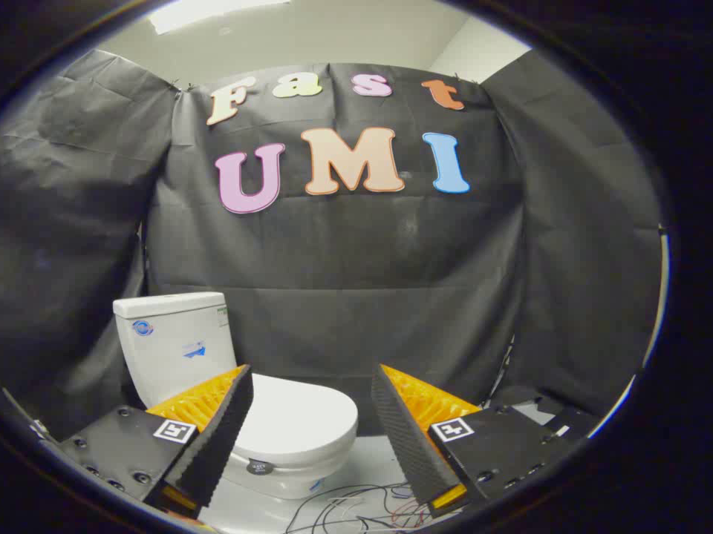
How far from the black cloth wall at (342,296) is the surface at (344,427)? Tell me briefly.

Just about 51.2 cm.

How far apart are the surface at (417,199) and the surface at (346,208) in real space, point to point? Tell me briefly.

It's about 25.5 cm.

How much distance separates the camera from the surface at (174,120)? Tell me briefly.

The camera is 75.7 cm from the surface at (174,120).

